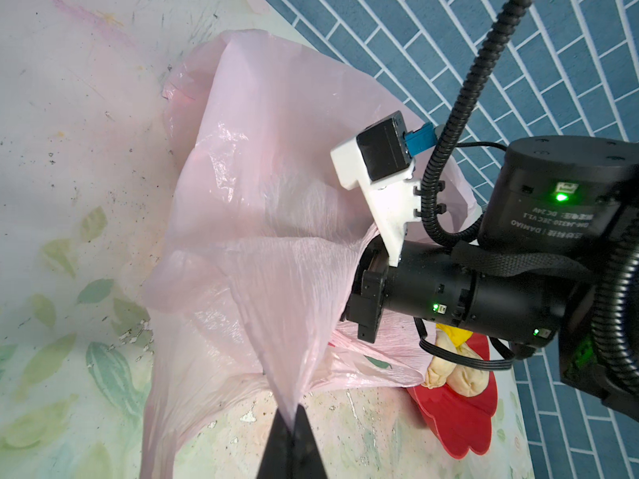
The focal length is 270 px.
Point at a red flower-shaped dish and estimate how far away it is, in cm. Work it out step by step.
Pixel: (457, 416)
Edges: (452, 390), (464, 455)
Apparent size = √((464 − 452)² + (455 − 390)²) = 66 px
Physical size ≈ 10.0 cm
Depth = focal length × physical size / apparent size = 270 × 10.0 / 66 = 40.9 cm
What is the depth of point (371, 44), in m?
0.526
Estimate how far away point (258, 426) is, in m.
0.259
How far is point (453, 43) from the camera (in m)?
0.509
